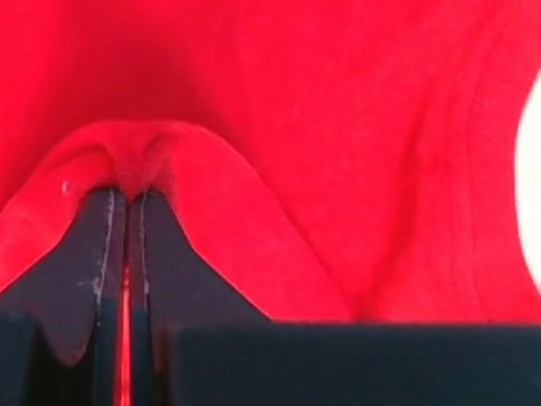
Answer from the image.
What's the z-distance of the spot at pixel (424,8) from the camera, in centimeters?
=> The depth is 23.9 cm.
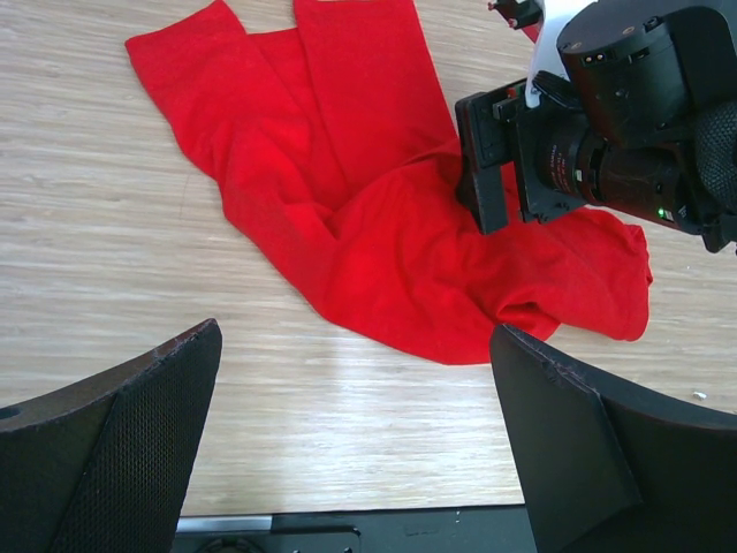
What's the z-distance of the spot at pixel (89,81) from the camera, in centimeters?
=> The depth is 37.2 cm.
